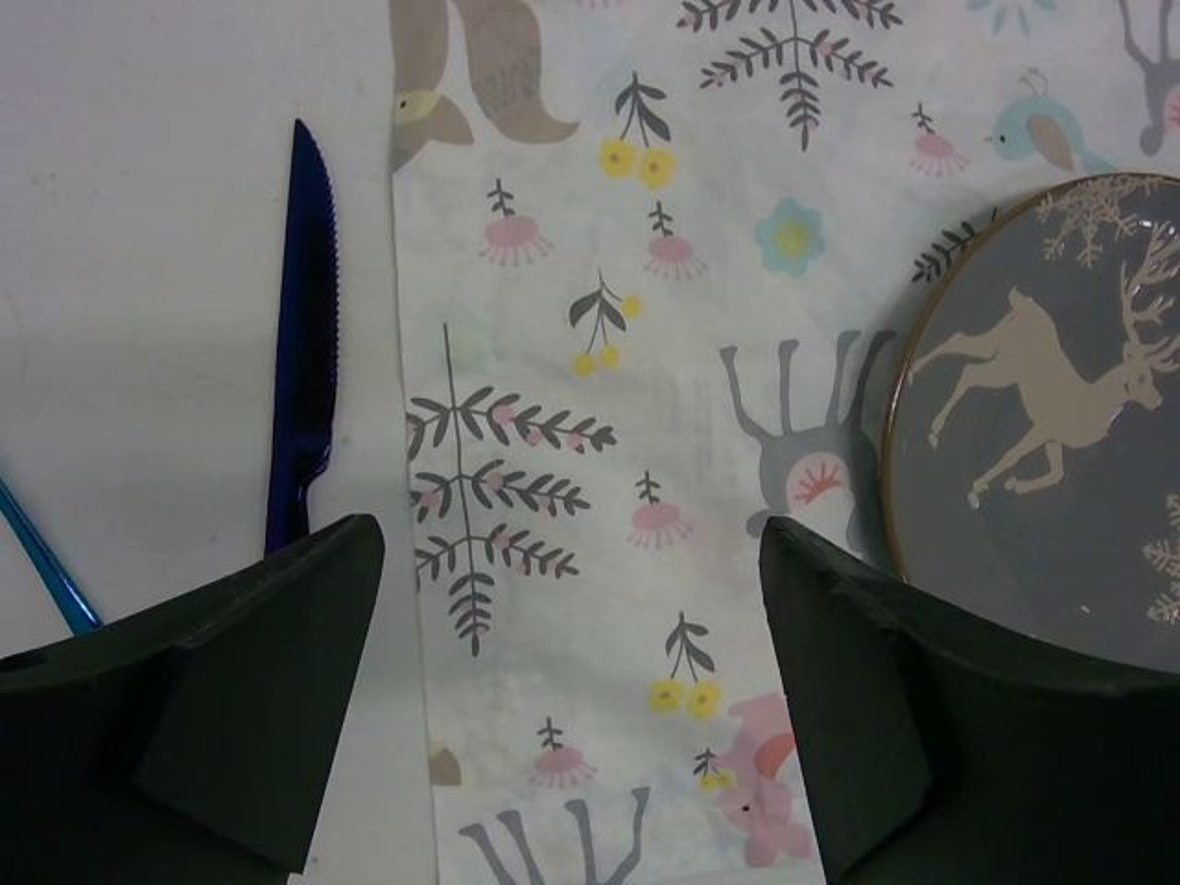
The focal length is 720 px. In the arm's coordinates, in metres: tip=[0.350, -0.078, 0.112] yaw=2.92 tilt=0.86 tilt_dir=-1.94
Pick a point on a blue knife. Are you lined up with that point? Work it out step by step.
Blue knife: pixel (308, 299)
Spot straight below the gripper: (528, 487)
Error right in the image ≈ -0.073 m
Error up in the image ≈ 0.066 m
Image right, in the arm's axes = (cos(yaw), sin(yaw)) = (cos(2.92), sin(2.92)) = (-0.976, 0.220)
Image up, in the arm's axes = (-sin(yaw), cos(yaw)) = (-0.220, -0.976)
Move = error right × image right + error up × image up = -0.073 × (-0.976, 0.220) + 0.066 × (-0.220, -0.976) = (0.057, -0.080) m
New position = tip + move = (0.350, -0.078) + (0.057, -0.080) = (0.407, -0.158) m
Distance to move = √(0.057² + (-0.080)²) = 0.098 m
Lined up (within 0.02 m)? 0.098 ≥ 0.02, so no
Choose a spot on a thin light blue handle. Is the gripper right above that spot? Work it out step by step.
Thin light blue handle: pixel (76, 609)
Spot straight below the gripper: (528, 487)
Error right in the image ≈ -0.151 m
Error up in the image ≈ -0.038 m
Image right, in the arm's axes = (cos(yaw), sin(yaw)) = (cos(2.92), sin(2.92)) = (-0.976, 0.220)
Image up, in the arm's axes = (-sin(yaw), cos(yaw)) = (-0.220, -0.976)
Move = error right × image right + error up × image up = -0.151 × (-0.976, 0.220) + (-0.038) × (-0.220, -0.976) = (0.156, 0.004) m
New position = tip + move = (0.350, -0.078) + (0.156, 0.004) = (0.506, -0.074) m
Distance to move = √(0.156² + 0.004²) = 0.156 m
Lined up (within 0.02 m)? 0.156 ≥ 0.02, so no
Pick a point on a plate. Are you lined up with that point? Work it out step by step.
Plate: pixel (1029, 461)
Spot straight below the gripper: (528, 487)
Error right in the image ≈ 0.200 m
Error up in the image ≈ 0.005 m
Image right, in the arm's axes = (cos(yaw), sin(yaw)) = (cos(2.92), sin(2.92)) = (-0.976, 0.220)
Image up, in the arm's axes = (-sin(yaw), cos(yaw)) = (-0.220, -0.976)
Move = error right × image right + error up × image up = 0.200 × (-0.976, 0.220) + 0.005 × (-0.220, -0.976) = (-0.196, 0.039) m
New position = tip + move = (0.350, -0.078) + (-0.196, 0.039) = (0.154, -0.039) m
Distance to move = √((-0.196)² + 0.039²) = 0.200 m
Lined up (within 0.02 m)? 0.200 ≥ 0.02, so no
